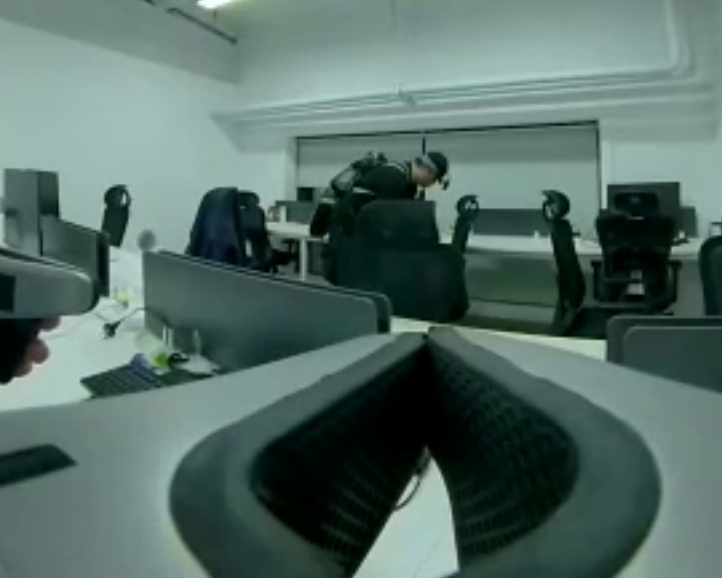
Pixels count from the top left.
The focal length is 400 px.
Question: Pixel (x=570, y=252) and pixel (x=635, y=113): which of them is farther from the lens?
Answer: pixel (x=635, y=113)

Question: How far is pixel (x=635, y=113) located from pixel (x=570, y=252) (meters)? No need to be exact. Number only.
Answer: 1.8

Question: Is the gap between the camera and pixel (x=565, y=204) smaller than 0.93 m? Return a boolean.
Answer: false

